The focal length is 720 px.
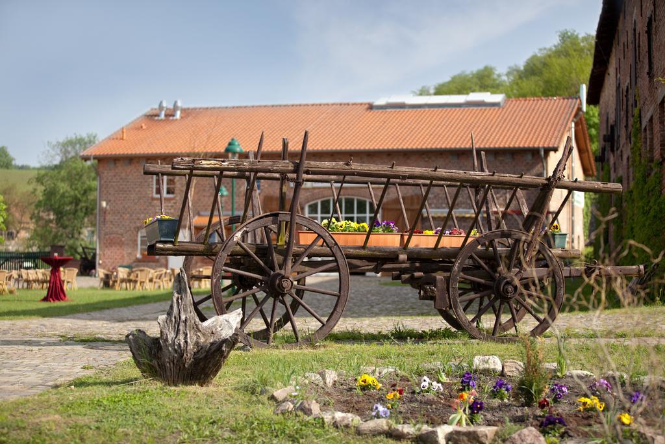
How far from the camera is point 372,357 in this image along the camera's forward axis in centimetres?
650

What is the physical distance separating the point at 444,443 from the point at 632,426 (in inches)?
41.1

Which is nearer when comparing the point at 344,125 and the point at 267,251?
the point at 267,251

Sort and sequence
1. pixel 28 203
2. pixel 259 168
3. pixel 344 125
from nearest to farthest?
pixel 259 168 < pixel 344 125 < pixel 28 203

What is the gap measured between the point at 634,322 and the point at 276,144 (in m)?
25.9

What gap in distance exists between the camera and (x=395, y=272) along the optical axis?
26.7 feet

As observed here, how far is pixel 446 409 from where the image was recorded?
467 centimetres

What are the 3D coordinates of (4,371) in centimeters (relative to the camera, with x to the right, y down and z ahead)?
(-284, 129, 624)

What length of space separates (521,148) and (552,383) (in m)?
21.3

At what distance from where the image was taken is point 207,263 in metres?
28.7

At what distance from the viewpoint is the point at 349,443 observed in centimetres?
401

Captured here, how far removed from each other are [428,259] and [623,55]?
43.8 ft

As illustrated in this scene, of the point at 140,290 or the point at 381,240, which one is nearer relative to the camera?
the point at 381,240

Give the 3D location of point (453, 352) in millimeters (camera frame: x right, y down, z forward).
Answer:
(1137, 1219, 6781)

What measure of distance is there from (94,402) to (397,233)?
400 cm

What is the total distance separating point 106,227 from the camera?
30.8 meters

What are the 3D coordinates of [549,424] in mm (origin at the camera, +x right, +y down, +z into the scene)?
(1256, 1167, 4176)

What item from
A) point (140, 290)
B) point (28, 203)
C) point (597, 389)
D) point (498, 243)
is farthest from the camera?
point (28, 203)

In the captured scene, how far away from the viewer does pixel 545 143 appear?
1000 inches

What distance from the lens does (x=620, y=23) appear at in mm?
19938

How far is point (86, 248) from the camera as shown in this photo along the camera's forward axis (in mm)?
35094

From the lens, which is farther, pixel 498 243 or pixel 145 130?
pixel 145 130

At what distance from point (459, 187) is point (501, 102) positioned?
24.1 m
